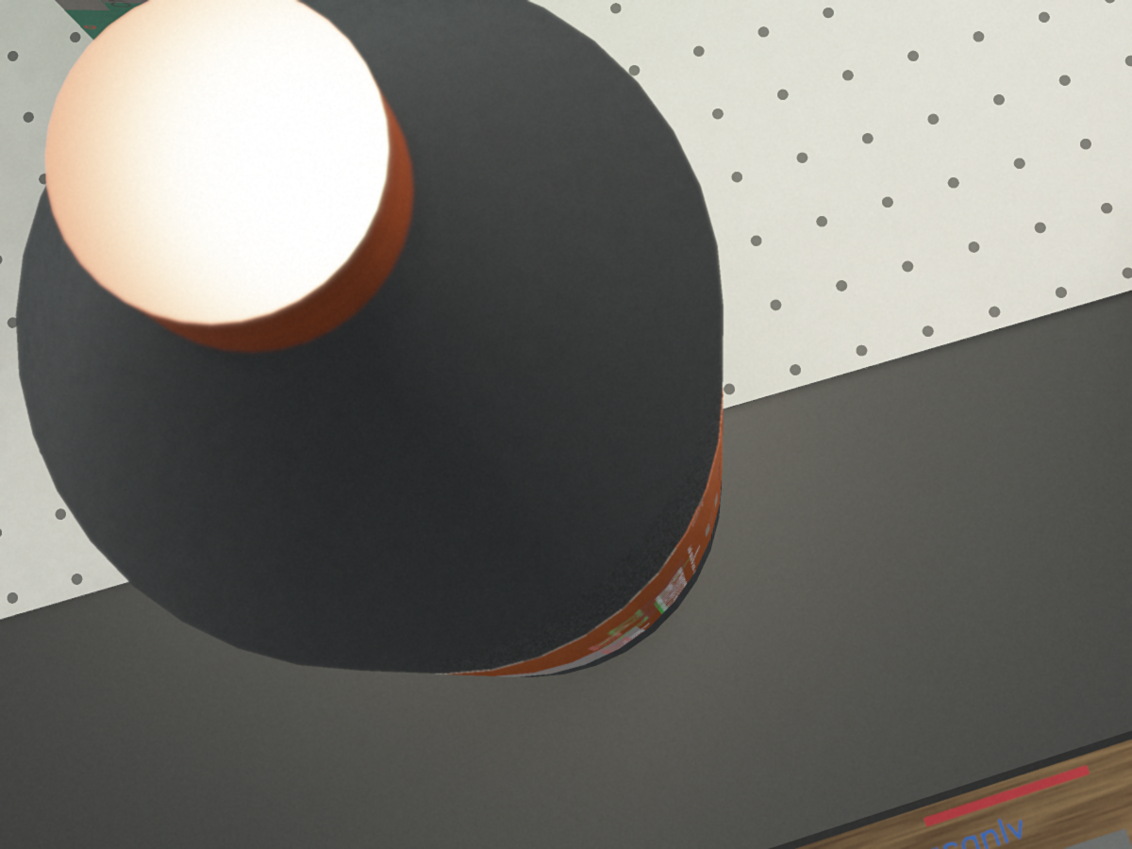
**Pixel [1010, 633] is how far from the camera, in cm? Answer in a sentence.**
It's about 48cm away.

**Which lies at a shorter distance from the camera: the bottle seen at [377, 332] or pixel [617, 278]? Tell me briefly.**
The bottle seen at [377, 332].

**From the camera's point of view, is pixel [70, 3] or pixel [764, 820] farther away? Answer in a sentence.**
Pixel [764, 820] is further.

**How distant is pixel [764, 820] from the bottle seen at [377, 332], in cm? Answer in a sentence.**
The distance is about 30cm.

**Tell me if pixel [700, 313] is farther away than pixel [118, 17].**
No.

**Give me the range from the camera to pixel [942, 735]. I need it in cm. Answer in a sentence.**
I'd say 48cm.

